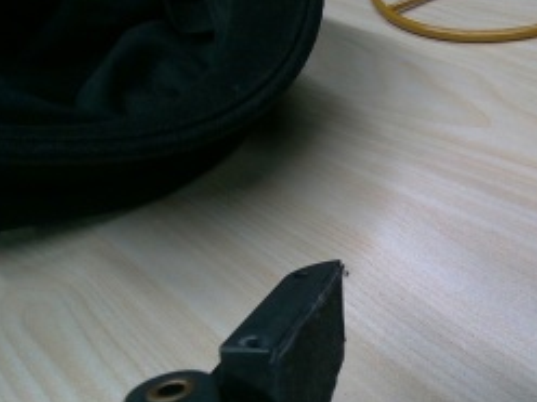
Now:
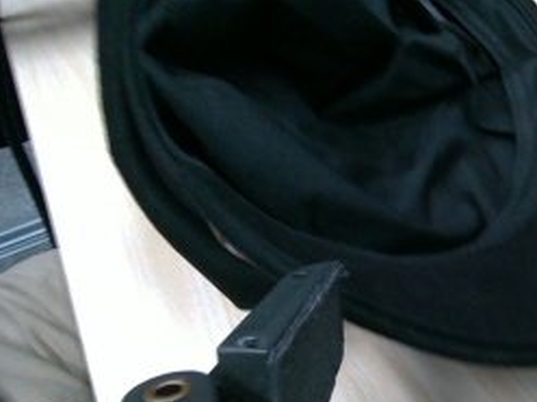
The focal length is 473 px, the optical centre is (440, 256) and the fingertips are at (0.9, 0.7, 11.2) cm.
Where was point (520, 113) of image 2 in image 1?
[215, 6]
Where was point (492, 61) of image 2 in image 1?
out of view
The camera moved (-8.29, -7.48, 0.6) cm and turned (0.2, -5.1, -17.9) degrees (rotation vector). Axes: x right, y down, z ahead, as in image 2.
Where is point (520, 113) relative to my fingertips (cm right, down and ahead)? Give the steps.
Same point in image 1: (215, 6)
Lens distortion: small
Without the rotation = (215, 6) rotated by (-0.2, 5.1, 17.9) degrees = (348, -33)
Shift in x = 348 - 520 = -172 px
Pixels from centre = 348 - 440 = -92 px
Depth = (focal length * move right - pixels from centre * move ahead) / shift = (473 * (-8.29) - (-92) * 0.6) / (-172) = (-3921.17 - (-55.2)) / (-172) = -3865.97 / (-172) = 22.5 cm
Right of the camera = (x - centre x) * depth / focal length = (520 - 440) * 22.5 / 473 = 3.8 cm
Down from the camera = (y - centre y) * depth / focal length = (113 - 256) * 22.5 / 473 = -6.8 cm
From the fingertips = (right, down, depth) - fingertips = (3.8, -6.8, 22.5) - (0.9, 0.7, 11.2) = (2.9, -7.5, 11.3) cm
Between the fingers? no
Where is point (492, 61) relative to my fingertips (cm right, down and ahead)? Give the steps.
Same point in image 1: out of view, so can't triangulate
Estimated depth: about 24.2 cm
Right of the camera = (x - centre x) * depth / focal length = (492 - 440) * 24.2 / 473 = 2.7 cm
Down from the camera = (y - centre y) * depth / focal length = (61 - 256) * 24.2 / 473 = -10.0 cm
From the fingertips = (right, down, depth) - fingertips = (2.7, -10.0, 24.2) - (0.9, 0.7, 11.2) = (1.8, -10.7, 13.0) cm
Between the fingers? no
